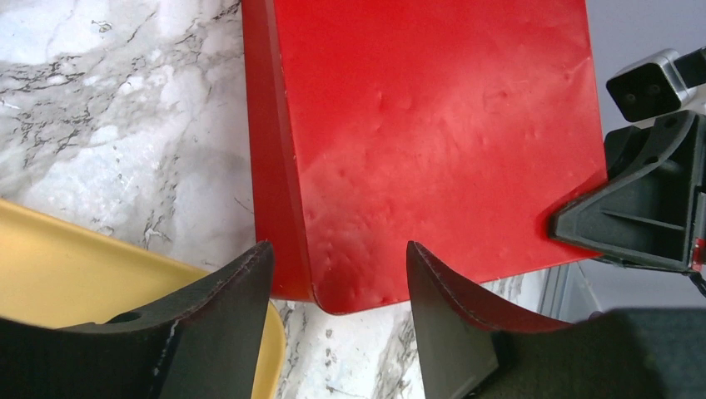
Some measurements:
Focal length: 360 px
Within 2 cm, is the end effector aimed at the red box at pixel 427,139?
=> nope
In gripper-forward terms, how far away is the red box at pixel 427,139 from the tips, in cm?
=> 6.4 cm more.
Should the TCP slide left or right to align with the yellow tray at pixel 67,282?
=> Looks like left.
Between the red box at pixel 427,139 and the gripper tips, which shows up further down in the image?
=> The gripper tips are further down in the image.
